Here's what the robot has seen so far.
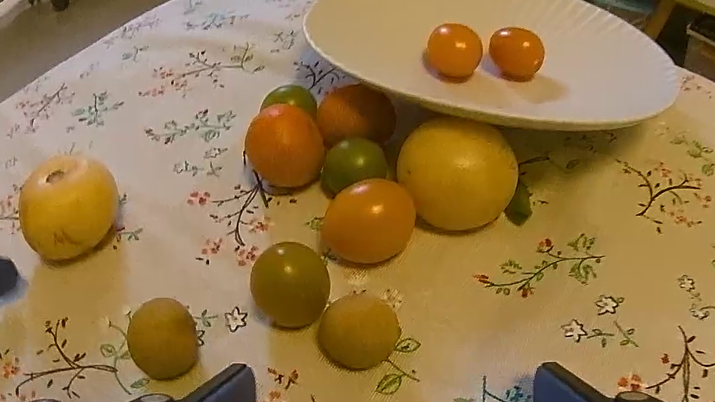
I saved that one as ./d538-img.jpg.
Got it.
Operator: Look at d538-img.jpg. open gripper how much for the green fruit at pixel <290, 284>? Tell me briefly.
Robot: 2.8 centimeters or so.
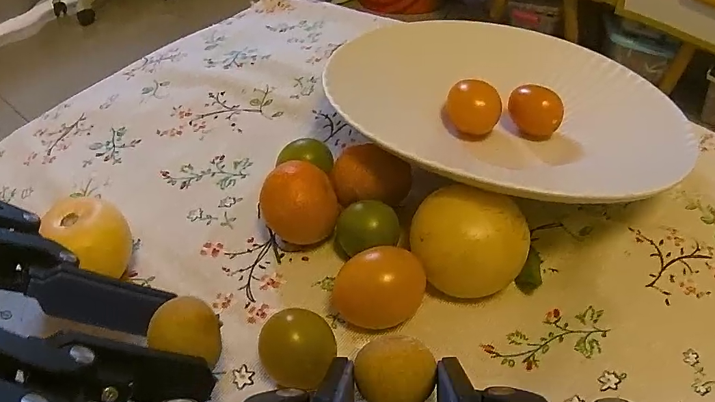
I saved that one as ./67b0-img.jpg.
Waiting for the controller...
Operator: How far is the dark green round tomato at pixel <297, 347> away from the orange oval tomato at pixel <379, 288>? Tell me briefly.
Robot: ~3.9 centimeters
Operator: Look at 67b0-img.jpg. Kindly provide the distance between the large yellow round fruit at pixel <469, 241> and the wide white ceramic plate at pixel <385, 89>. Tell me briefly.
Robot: Straight line: 12.9 centimeters.
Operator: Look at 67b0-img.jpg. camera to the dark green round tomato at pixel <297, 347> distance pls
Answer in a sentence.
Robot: It's about 16.7 centimeters away.
